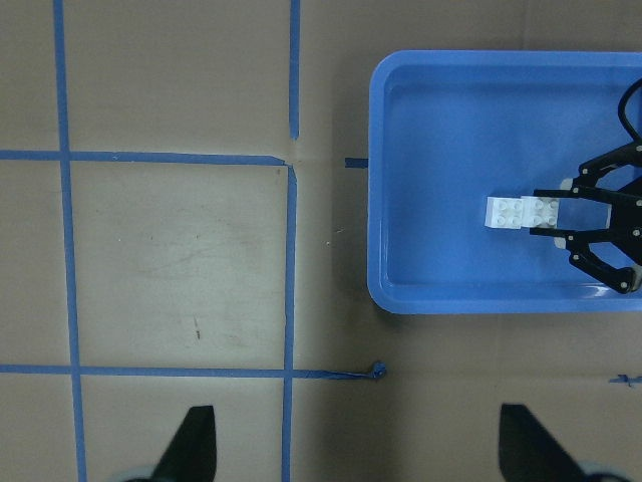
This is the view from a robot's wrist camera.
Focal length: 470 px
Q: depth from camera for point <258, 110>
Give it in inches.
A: 19.3
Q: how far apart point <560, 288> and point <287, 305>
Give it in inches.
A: 12.0
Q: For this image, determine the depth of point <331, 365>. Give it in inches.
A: 21.0
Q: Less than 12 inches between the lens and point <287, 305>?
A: No.
